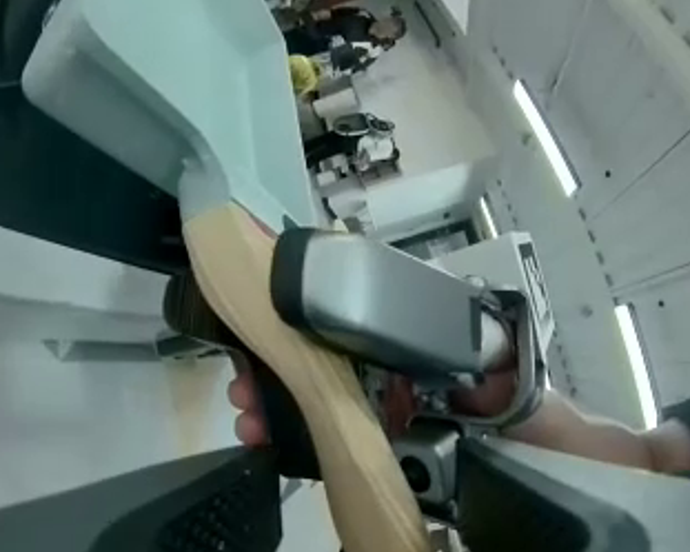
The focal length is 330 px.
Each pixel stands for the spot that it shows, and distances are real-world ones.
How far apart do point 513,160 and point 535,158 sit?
71.0 cm

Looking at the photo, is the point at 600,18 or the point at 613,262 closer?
the point at 600,18

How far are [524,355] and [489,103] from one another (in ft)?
17.281

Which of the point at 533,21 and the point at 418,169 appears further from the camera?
the point at 418,169

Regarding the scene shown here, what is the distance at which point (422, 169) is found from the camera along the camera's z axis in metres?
4.672

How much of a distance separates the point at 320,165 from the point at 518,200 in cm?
298.3

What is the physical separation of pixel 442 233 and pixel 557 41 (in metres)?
3.896

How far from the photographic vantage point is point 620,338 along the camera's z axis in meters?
2.750

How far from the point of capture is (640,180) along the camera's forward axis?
6.444 ft

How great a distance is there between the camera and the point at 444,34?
455.3 centimetres

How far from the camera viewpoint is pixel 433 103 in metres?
4.643

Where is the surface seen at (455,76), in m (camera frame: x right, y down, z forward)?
(1.683, -3.121, 4.617)

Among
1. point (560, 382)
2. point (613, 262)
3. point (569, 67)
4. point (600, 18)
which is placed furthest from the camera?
point (560, 382)

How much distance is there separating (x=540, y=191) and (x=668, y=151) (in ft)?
7.378

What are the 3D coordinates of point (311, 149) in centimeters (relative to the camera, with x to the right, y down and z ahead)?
(-46.0, -171.5, 440.2)

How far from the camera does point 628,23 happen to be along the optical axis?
4.387 ft

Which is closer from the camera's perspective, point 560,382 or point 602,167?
point 602,167

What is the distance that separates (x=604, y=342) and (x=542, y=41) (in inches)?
126.81

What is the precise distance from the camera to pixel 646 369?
193.7cm

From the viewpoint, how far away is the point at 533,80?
3.000 m

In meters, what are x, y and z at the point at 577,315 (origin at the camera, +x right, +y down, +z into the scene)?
(2.891, 0.493, 3.624)

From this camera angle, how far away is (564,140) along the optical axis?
9.325 feet

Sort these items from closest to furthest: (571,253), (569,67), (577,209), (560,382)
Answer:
(569,67) < (577,209) < (571,253) < (560,382)
